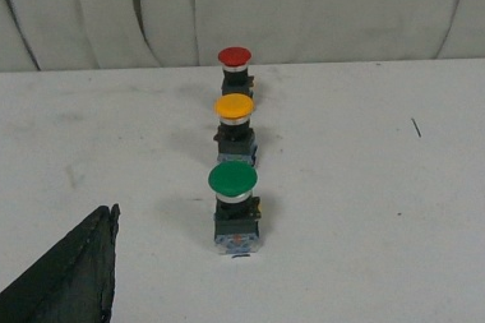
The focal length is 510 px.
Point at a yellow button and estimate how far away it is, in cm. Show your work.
Pixel: (231, 106)
Edges: (215, 106), (253, 106)
Span in the image = 253 - 215 = 38 px
Actual span: about 3.6 cm
Distance = focal length * actual span / span in the image = 510 * 3.6 / 38 = 48.3 cm
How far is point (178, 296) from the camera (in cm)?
38.9
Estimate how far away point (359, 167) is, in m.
0.517
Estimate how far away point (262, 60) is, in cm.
70.6
